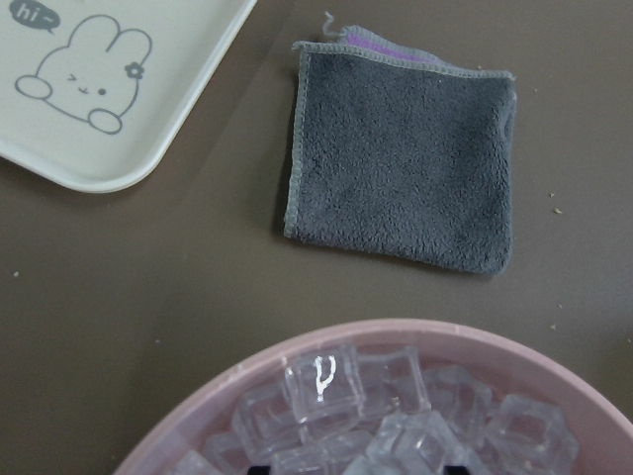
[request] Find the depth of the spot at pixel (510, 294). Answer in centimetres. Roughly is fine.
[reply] approx. 25 centimetres
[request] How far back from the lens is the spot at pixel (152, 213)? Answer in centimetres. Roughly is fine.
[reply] approx. 24 centimetres
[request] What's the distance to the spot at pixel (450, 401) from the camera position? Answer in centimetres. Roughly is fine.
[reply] approx. 17 centimetres
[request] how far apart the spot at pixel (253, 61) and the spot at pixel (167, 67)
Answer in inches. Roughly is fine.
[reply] approx. 2 inches
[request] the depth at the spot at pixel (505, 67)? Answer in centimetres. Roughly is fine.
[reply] approx. 29 centimetres
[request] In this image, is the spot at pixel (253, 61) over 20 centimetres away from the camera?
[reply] yes
